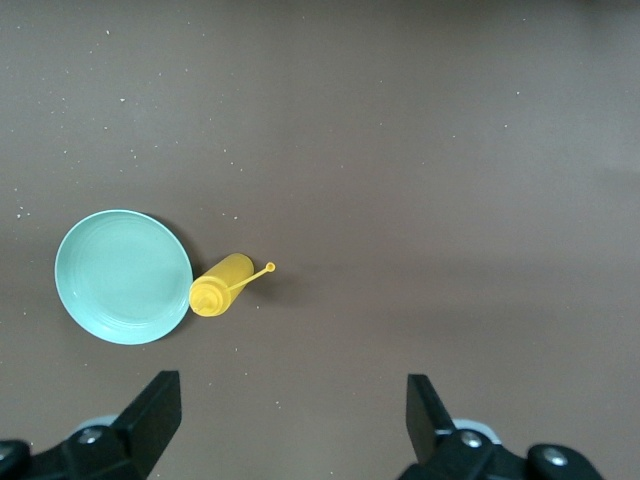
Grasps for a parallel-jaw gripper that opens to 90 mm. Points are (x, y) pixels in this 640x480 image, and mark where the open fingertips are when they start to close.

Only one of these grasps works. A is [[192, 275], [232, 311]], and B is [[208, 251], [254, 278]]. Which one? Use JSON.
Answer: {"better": "A", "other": "slips"}

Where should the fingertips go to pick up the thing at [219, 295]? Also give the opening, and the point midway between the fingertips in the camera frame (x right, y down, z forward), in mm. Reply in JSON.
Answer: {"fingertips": [[196, 268], [238, 309]], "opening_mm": 67, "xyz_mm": [-121, 54, 446]}

